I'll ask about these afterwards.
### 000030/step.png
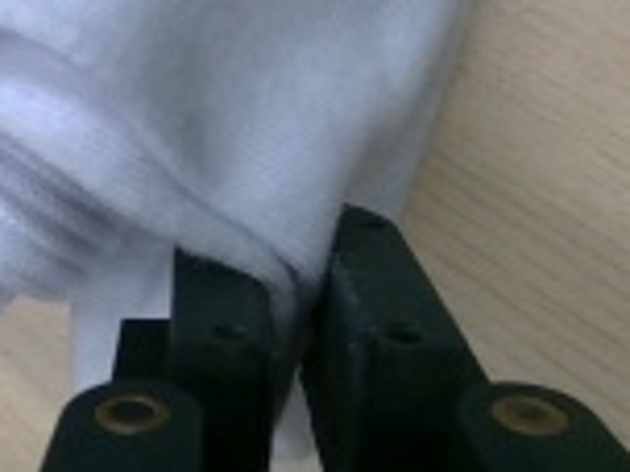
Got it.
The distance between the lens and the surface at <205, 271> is 0.086 m.
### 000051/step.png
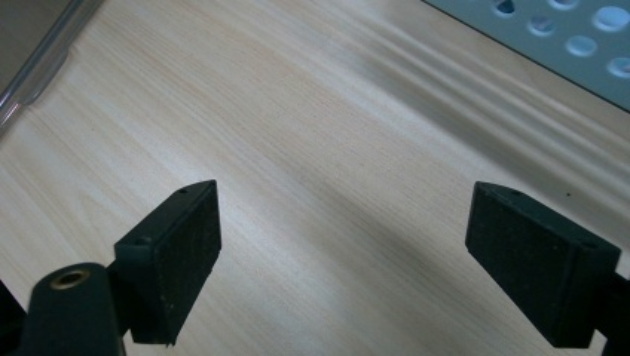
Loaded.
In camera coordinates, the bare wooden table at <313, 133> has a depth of 0.153 m.
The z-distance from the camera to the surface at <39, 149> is 0.188 m.
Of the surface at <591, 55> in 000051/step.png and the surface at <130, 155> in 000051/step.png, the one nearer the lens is the surface at <591, 55> in 000051/step.png.
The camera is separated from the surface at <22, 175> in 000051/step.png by 0.187 m.
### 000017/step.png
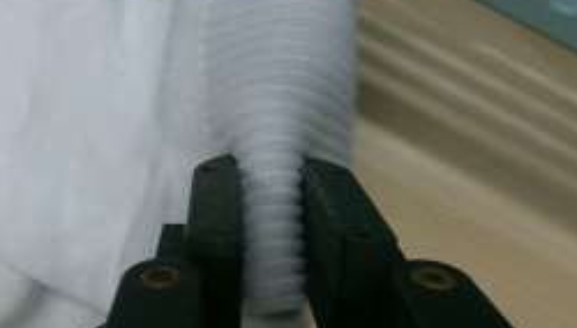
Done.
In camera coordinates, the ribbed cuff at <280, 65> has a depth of 0.112 m.
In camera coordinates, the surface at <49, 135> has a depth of 0.126 m.
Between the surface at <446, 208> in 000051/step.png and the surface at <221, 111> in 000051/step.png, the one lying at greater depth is the surface at <221, 111> in 000051/step.png.
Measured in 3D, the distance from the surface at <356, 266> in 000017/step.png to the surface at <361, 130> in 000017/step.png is 0.078 m.
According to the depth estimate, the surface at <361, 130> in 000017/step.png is 0.148 m from the camera.
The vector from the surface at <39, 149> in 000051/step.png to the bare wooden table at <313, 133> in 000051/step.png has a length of 0.164 m.
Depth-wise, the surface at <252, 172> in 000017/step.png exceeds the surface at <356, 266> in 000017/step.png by 0.025 m.
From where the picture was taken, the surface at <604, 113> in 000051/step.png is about 0.129 m away.
